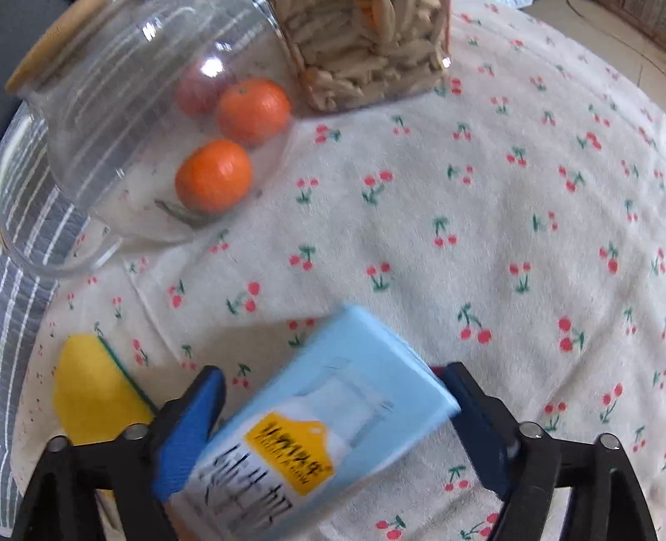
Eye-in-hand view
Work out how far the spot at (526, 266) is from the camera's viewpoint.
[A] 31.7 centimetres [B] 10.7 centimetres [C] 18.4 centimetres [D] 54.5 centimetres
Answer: B
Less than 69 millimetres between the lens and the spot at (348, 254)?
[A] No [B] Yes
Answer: A
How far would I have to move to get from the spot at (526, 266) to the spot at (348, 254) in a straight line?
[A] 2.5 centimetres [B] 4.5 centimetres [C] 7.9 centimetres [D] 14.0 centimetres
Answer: C
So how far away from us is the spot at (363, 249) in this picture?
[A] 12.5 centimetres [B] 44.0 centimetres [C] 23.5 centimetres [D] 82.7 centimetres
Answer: A
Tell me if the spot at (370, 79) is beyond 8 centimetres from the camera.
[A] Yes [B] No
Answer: A
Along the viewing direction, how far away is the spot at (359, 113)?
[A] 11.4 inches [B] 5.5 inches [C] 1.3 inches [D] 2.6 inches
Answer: B
